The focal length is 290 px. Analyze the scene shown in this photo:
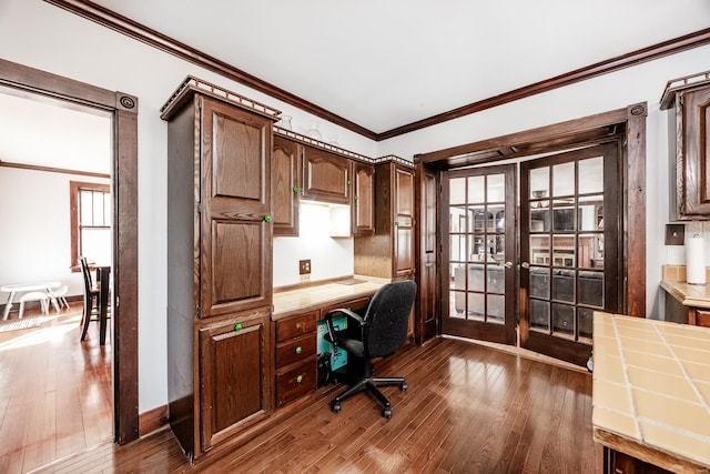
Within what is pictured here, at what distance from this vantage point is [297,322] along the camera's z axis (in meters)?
2.14

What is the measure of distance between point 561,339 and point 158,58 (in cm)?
419

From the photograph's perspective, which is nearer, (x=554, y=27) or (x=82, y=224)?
(x=554, y=27)

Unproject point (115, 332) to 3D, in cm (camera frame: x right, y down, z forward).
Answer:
(-150, 60, 180)

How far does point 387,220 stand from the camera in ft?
10.2

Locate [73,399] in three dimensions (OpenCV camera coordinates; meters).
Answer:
(-2.23, 1.28, 2.27)

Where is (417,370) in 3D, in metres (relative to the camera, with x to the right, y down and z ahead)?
(0.60, 1.28, 2.76)

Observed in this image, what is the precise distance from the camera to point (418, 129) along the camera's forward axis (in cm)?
344

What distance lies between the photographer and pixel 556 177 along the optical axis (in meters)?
2.93

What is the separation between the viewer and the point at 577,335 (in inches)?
110

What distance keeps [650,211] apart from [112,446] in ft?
13.2

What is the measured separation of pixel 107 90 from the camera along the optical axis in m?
1.76

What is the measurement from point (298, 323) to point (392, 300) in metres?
0.72

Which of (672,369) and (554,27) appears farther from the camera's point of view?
(554,27)

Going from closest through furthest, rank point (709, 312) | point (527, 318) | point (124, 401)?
point (709, 312)
point (124, 401)
point (527, 318)

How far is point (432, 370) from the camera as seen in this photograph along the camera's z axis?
9.07ft

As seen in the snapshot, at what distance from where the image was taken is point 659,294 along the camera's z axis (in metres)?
2.09

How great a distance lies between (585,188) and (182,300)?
3.53 meters

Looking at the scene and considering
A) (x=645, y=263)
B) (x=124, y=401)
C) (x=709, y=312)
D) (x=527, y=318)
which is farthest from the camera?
(x=527, y=318)

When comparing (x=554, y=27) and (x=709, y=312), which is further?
(x=554, y=27)

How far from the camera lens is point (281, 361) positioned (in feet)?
6.69

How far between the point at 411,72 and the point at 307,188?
51.4 inches

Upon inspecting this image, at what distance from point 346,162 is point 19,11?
87.2 inches
